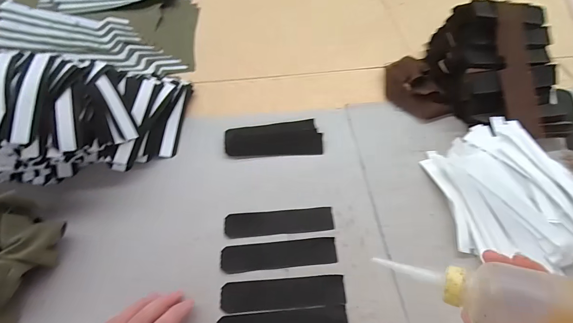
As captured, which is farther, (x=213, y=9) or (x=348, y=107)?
(x=213, y=9)

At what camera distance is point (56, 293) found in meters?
0.338

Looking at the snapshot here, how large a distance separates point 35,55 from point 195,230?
31.6cm

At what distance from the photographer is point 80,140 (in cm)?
37.1

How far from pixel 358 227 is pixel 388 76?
288mm

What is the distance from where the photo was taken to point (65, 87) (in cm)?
38.5

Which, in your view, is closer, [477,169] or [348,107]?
[477,169]

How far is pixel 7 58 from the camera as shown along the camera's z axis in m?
0.397

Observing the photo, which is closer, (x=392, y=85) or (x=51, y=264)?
(x=51, y=264)

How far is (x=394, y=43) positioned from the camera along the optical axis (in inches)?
23.01

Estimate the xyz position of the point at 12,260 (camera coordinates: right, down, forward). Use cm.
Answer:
(-29.0, 10.4, 31.5)

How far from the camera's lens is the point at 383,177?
42.7 cm

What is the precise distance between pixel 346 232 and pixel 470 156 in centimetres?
20.4

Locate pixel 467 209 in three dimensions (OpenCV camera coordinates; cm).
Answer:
(23.5, 6.3, 38.5)

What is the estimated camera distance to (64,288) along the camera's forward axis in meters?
0.342

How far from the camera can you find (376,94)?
51.6 cm

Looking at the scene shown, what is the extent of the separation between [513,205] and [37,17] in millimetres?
910

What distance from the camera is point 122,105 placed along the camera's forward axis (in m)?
0.418

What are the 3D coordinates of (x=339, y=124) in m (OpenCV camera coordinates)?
(0.084, -0.059, 0.472)

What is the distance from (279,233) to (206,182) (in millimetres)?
125

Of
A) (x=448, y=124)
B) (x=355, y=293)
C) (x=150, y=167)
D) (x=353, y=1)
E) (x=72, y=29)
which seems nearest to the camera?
(x=355, y=293)

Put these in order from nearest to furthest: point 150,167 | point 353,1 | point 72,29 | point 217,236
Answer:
point 217,236 → point 150,167 → point 72,29 → point 353,1

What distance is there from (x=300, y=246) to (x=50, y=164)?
351mm
